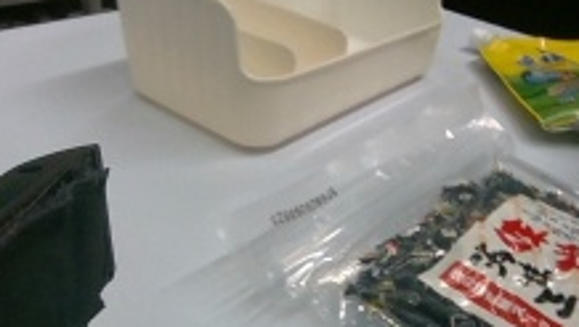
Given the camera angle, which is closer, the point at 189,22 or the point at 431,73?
the point at 189,22

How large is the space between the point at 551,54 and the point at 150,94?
346 mm

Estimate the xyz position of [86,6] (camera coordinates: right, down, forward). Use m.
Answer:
(-0.660, -0.513, 1.924)

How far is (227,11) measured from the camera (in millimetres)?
300

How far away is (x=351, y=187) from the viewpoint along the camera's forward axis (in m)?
0.33

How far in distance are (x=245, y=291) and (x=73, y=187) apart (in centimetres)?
18.1

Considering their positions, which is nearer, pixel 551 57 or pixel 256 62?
pixel 256 62

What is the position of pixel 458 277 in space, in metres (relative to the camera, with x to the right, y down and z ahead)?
(0.069, 0.047, 0.233)

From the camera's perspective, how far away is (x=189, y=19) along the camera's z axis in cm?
32.4

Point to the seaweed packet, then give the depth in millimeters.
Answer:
[551, 323], 213 millimeters

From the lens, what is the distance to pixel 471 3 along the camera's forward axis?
98.7cm

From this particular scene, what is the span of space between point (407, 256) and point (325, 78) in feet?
0.47

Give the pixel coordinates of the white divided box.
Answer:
(282, 33)

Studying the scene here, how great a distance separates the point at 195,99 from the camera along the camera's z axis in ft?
1.17

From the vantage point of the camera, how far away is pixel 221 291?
9.86 inches

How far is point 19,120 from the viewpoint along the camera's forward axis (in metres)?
0.37

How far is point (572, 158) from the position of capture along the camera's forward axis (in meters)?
0.37

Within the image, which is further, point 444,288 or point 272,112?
point 272,112

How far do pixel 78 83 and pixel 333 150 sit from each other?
0.19m
